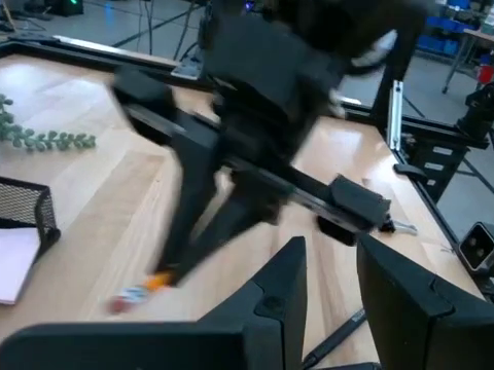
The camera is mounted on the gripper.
Lining up the fingers on the black pen means moving them 2.6 cm to the right and 15.1 cm down.
Ignoring sideways offset, the black pen is ahead of the fingertips along the gripper's pointing direction by 12.0 cm.
Centering the tool tip on the organizer at (8, 204) calls for a sideways translation of 25.0 cm to the left.
